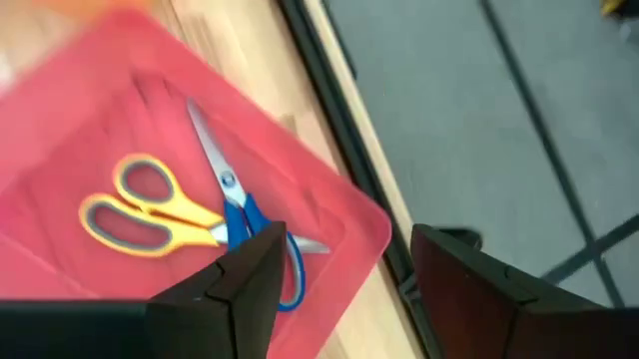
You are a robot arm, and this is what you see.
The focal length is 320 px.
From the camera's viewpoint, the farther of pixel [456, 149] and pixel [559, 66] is pixel [559, 66].
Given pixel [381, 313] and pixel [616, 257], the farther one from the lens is pixel [616, 257].
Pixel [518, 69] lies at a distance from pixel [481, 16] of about 0.32 m.
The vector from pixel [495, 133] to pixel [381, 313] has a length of 1.47 m.
